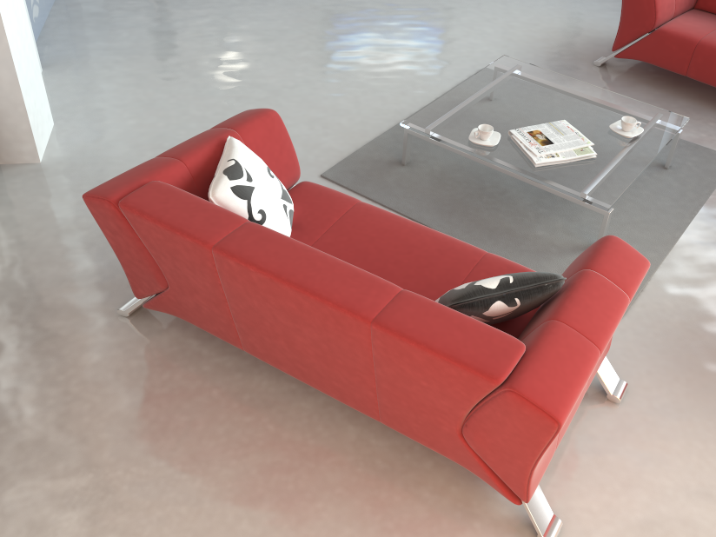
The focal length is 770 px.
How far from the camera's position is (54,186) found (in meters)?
3.92

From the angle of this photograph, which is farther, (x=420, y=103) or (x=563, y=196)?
(x=420, y=103)

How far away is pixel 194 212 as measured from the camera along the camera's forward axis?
2580mm

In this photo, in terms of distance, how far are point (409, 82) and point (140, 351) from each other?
2.66m

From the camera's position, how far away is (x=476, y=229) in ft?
12.3

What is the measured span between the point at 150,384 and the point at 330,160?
1727 millimetres

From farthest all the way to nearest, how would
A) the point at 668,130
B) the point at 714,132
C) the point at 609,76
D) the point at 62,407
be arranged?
the point at 609,76 > the point at 714,132 > the point at 668,130 > the point at 62,407

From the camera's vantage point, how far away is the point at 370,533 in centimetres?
252

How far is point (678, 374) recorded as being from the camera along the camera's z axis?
3.08 metres

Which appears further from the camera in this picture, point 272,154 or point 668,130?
point 668,130

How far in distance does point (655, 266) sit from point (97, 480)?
2.57 m

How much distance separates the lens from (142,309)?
3.27 metres

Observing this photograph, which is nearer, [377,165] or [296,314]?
[296,314]

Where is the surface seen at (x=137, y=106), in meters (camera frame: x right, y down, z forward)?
(-1.30, -0.96, 4.57)

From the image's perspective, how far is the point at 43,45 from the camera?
5132mm

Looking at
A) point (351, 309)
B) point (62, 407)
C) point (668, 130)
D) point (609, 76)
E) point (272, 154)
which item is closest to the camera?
point (351, 309)

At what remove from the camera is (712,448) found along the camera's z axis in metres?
2.81

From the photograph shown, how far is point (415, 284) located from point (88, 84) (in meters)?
2.90

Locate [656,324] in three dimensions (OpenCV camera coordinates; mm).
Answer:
(1291, 242, 3297)

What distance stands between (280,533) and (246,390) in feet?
2.01

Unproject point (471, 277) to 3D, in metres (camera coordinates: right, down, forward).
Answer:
(0.43, 0.03, 2.89)

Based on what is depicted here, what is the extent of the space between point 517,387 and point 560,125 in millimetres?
2244

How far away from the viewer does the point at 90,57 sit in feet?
16.5
